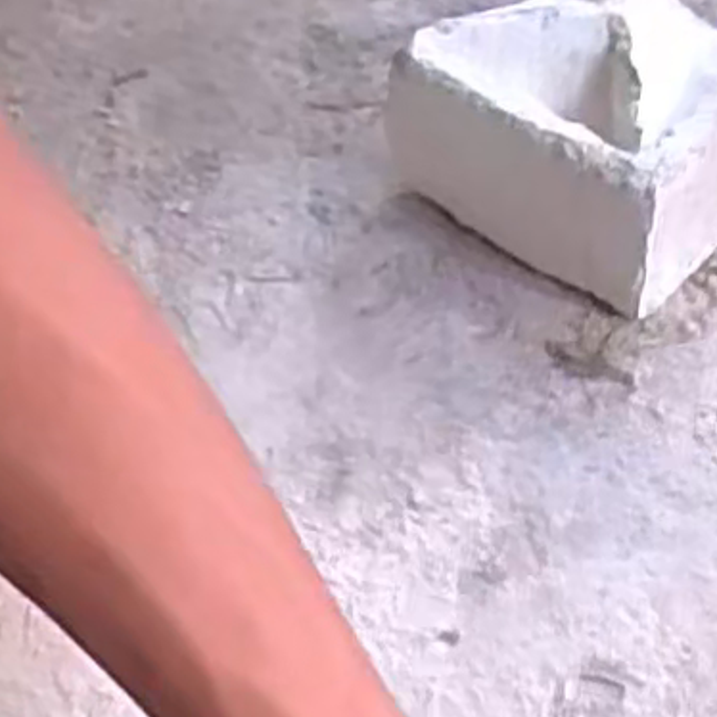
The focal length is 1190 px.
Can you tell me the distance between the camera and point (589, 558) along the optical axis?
22.06 inches

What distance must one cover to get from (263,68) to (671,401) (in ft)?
1.182

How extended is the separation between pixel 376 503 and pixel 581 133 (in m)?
0.210

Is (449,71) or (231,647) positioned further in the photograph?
(449,71)

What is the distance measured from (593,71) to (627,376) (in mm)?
168

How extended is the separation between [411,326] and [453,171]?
9.0 cm

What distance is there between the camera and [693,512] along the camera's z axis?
0.571 m

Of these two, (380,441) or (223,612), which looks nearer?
(223,612)

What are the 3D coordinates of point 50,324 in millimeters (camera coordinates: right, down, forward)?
(-67, -7, 267)

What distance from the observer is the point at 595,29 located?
25.97 inches

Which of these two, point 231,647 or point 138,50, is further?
point 138,50

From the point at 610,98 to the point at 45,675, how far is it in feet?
1.324

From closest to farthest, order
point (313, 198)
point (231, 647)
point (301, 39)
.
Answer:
point (231, 647)
point (313, 198)
point (301, 39)

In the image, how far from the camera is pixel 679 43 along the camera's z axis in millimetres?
671

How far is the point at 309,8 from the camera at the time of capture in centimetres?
82.0

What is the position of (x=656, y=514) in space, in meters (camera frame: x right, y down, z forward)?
(0.145, 0.076, 0.572)

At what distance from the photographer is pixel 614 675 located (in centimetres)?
52.8

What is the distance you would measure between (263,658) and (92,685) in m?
0.307

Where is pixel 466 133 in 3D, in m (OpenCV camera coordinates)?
(0.058, -0.118, 0.639)

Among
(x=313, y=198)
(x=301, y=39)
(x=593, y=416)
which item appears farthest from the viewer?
(x=301, y=39)

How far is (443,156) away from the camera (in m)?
0.667

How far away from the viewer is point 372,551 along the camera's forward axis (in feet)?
1.890

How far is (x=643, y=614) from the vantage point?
0.542m
